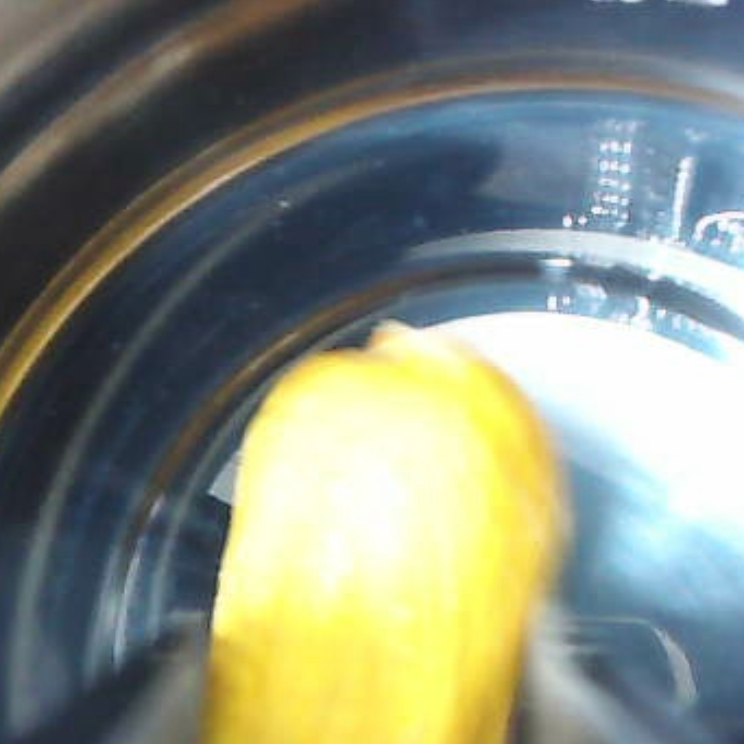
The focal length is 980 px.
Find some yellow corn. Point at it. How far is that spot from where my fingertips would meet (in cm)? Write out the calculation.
Where the fingertips would meet: at (370, 640), depth ≈ 13.4 cm
Yellow corn: at (376, 498), depth ≈ 11.9 cm
Forward = object depth - fingertip depth = 11.9 - 13.4 = -1.5 cm
Right of the fingertips ≈ 0.1 cm
Down from the fingertips ≈ -2.0 cm
Straight-line distance = √(forward² + right² + down²) = √((-1.5)² + 0.1² + (-2.0)²) = 2.5 cm
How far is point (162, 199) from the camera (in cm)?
16.2
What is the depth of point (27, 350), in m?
0.161
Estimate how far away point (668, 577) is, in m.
0.173
